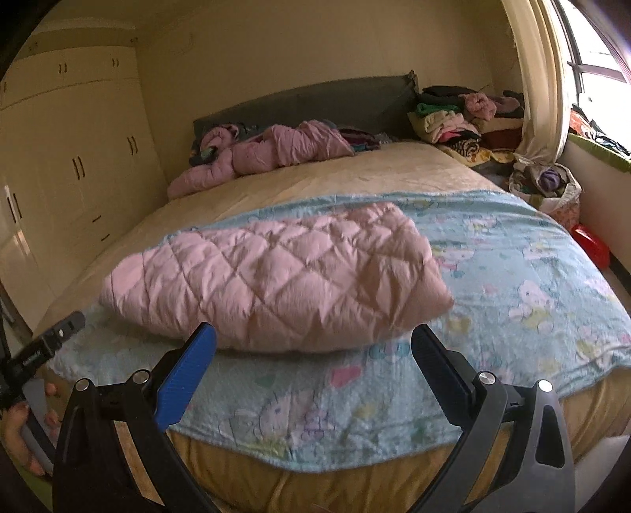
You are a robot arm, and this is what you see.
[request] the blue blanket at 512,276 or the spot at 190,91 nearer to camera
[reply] the blue blanket at 512,276
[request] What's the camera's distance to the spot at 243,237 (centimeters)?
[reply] 41.5 cm
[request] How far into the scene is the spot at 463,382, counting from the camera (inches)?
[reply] 2.4 in
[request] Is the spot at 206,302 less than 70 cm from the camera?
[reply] yes
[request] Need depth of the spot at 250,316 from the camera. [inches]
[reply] 11.0 in
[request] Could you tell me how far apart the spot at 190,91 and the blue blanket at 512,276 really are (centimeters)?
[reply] 289.0 cm
